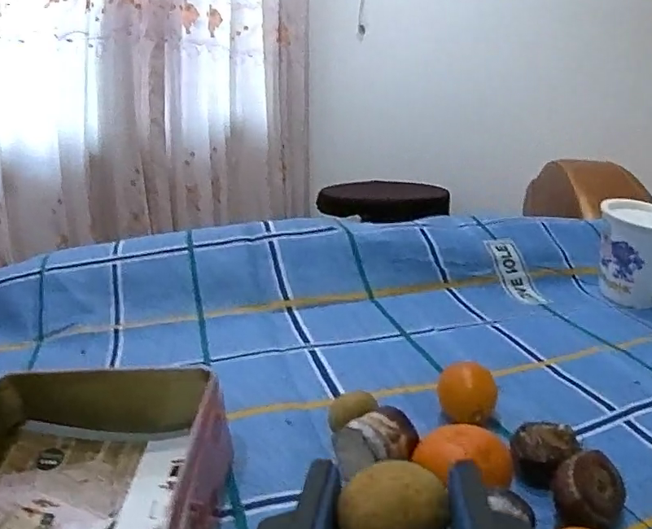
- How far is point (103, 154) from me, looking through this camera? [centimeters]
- Around 134.6 centimeters
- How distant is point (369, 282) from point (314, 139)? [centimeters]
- Around 232.5 centimeters
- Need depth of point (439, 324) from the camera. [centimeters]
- Around 40.4 centimeters
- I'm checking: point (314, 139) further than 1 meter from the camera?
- Yep
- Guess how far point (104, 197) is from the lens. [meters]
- Around 1.370 meters
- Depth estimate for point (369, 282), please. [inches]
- Around 18.3 inches
